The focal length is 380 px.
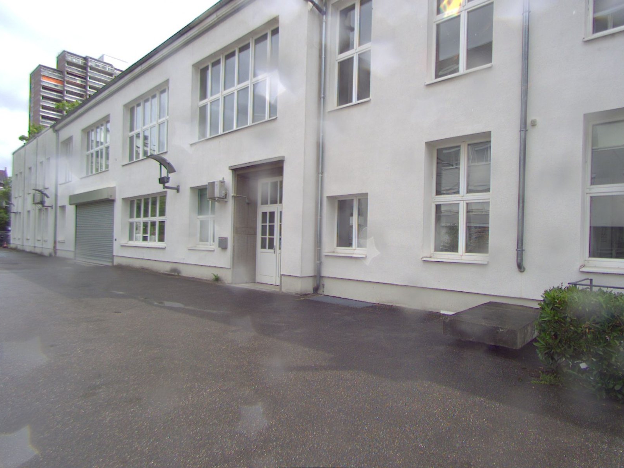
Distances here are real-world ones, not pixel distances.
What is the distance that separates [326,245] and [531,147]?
17.1 feet

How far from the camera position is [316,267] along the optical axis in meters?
10.0

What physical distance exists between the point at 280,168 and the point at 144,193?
9.48 m

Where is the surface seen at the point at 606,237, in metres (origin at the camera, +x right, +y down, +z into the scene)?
(6.65, 0.08, 8.54)

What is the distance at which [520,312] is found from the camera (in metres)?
6.56

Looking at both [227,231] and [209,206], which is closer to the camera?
[227,231]

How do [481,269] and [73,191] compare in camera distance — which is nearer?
[481,269]

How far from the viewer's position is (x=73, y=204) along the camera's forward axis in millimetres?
23613

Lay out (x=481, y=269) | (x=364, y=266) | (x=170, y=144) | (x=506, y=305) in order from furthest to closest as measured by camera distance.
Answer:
(x=170, y=144)
(x=364, y=266)
(x=481, y=269)
(x=506, y=305)

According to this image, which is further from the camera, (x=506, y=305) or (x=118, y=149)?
(x=118, y=149)

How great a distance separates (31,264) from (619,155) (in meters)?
21.0

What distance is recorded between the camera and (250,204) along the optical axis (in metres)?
12.4

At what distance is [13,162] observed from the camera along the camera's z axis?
3652 cm

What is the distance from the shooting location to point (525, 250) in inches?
262

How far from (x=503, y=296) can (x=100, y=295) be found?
881 centimetres

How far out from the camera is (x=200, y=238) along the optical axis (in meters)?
14.3

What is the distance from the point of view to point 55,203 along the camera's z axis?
26.5m

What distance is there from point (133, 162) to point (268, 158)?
9.55 meters

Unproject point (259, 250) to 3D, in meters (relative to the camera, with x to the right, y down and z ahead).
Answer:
(-1.67, 0.51, 12.34)

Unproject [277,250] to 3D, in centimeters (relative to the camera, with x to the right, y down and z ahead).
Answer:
(-105, 49, 1169)

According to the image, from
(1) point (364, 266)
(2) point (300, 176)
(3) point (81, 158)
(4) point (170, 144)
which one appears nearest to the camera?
(1) point (364, 266)

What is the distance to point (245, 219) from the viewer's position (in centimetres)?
1228

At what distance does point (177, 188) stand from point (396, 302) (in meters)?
9.50
